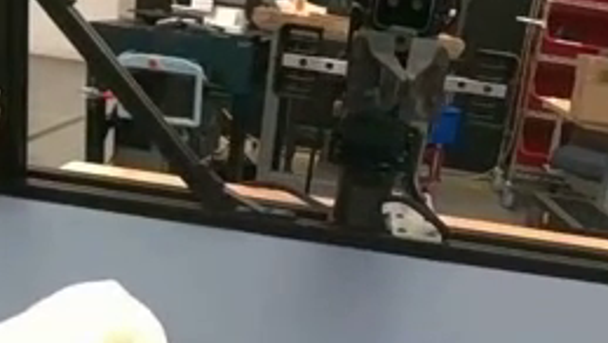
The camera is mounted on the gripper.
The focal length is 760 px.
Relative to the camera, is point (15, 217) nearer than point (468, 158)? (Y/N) Y
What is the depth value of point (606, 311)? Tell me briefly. Maybe 65.6 centimeters.
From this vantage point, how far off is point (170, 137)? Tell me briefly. It's 77.4 centimeters away.
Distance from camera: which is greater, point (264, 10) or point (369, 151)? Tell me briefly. The farther one is point (264, 10).
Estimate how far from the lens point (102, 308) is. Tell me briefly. Around 40.2 centimeters.
